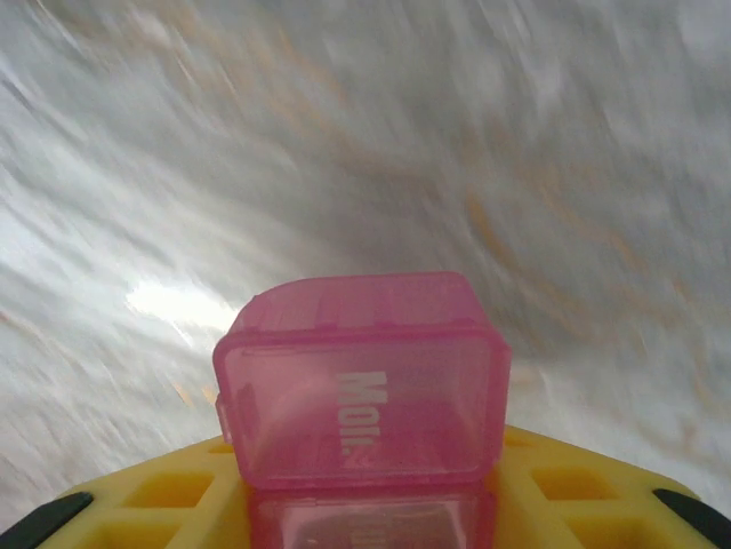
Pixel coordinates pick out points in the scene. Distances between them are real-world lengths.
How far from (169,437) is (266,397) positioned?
8.1cm

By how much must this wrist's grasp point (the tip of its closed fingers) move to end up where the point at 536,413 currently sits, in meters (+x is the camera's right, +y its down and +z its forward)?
(0.044, 0.001, 0.024)

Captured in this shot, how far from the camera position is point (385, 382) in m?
0.067

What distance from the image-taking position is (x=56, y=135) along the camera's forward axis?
104 millimetres

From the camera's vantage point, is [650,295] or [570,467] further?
[650,295]

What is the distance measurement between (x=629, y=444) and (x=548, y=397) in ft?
0.088

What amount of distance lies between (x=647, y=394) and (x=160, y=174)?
13.3cm

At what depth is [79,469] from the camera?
0.135 m

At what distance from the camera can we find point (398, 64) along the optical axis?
0.309 feet

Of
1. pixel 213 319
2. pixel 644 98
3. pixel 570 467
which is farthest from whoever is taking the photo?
pixel 213 319

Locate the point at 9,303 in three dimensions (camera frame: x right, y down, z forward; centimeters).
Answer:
(-9.6, 0.8, 11.9)

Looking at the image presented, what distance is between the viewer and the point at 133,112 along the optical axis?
0.101 metres

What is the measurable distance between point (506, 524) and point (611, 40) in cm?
9.3

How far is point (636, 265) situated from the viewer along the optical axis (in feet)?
0.340

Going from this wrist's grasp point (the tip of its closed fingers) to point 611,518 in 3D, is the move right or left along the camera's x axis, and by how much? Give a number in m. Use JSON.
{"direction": "right", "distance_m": 0.031}

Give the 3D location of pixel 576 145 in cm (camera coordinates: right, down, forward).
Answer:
(4.6, -2.8, 9.6)

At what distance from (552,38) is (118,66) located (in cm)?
9.4

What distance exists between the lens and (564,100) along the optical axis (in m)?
0.094

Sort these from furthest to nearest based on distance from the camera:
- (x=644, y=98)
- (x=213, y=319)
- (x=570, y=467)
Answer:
(x=213, y=319) → (x=644, y=98) → (x=570, y=467)

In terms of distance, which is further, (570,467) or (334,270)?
(334,270)

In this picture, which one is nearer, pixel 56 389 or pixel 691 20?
pixel 691 20

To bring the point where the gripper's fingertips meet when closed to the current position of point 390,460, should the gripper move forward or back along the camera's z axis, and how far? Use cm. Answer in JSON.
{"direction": "back", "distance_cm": 2.3}

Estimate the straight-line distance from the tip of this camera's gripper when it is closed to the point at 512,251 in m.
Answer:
0.054

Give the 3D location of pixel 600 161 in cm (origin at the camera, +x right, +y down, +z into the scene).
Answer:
(5.1, -2.5, 9.7)

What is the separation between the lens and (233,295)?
0.113m

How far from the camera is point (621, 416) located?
116 mm
